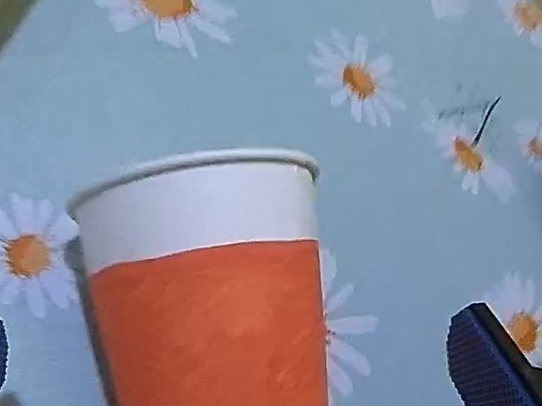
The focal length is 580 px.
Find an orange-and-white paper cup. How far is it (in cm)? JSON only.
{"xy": [201, 249], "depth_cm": 13.4}
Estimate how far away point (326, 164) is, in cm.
25.3
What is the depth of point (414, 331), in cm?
23.3
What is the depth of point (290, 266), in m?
0.141
